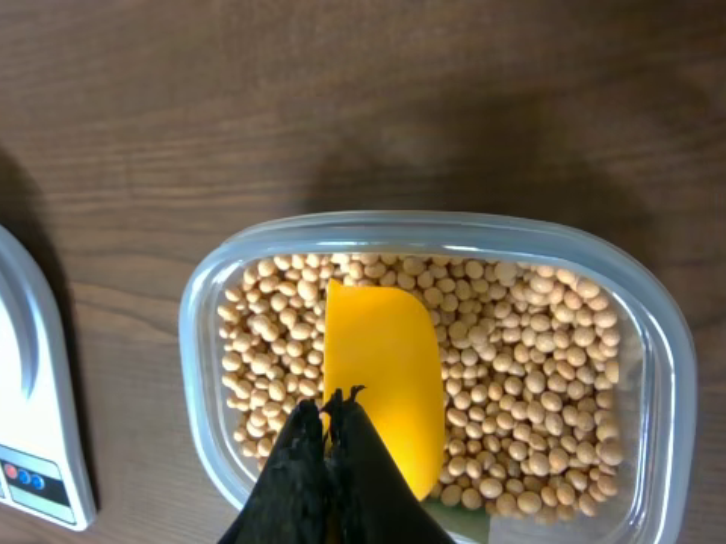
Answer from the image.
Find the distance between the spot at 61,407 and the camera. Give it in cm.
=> It's roughly 29 centimeters from the lens.
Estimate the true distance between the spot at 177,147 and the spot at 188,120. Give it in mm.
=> Estimated: 15 millimeters.
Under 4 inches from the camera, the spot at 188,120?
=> No.
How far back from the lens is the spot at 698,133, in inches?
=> 7 inches, roughly.
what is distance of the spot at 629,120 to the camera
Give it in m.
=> The camera is 0.19 meters from the spot at 629,120.
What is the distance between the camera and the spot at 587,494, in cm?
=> 17 centimeters or so.
